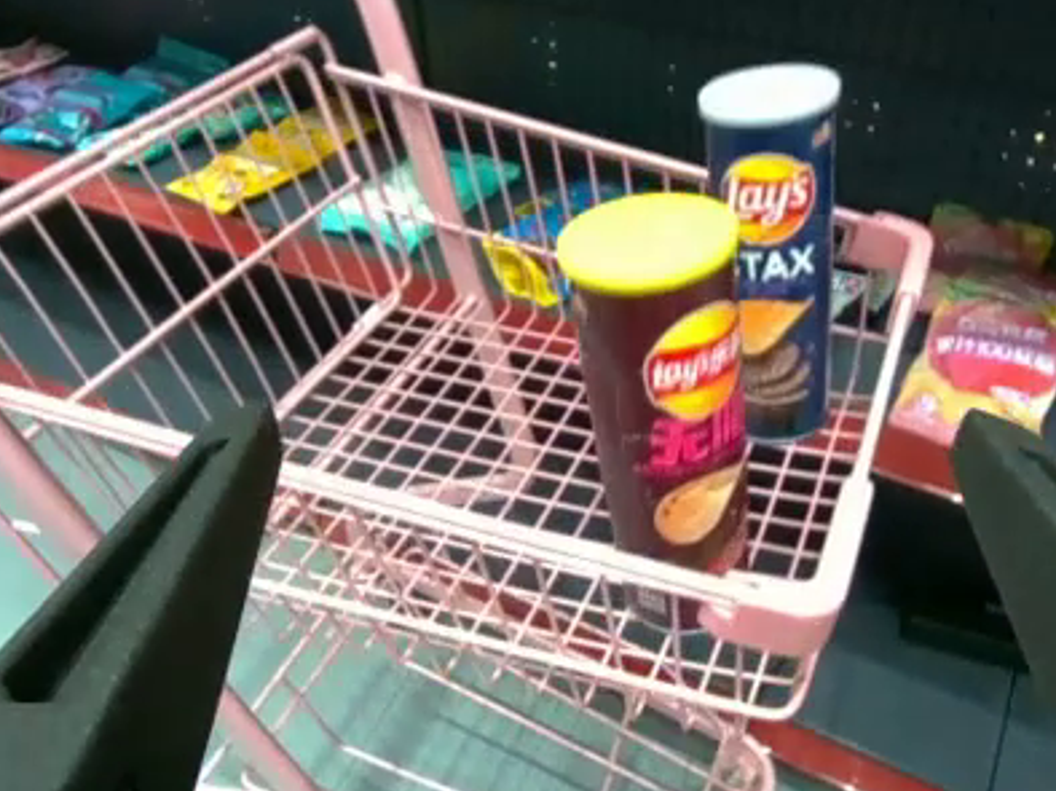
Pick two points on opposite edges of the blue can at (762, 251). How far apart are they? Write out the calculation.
Real span ≈ 20.7 cm
Opposite edges: (755, 435), (770, 65)
Span in pixels = √((770 − 755)² + (435 − 65)²) = 370 px
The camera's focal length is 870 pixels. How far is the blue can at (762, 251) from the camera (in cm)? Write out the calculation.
Depth = focal length × real span ÷ span in pixels = 870 × 20.7 ÷ 370 = 48.7 cm
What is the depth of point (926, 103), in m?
0.81
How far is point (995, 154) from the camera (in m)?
0.81
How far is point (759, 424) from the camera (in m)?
0.53
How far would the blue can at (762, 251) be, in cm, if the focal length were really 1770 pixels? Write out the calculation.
Depth = focal length × real span ÷ span in pixels = 1770 × 20.7 ÷ 370 = 99.0 cm
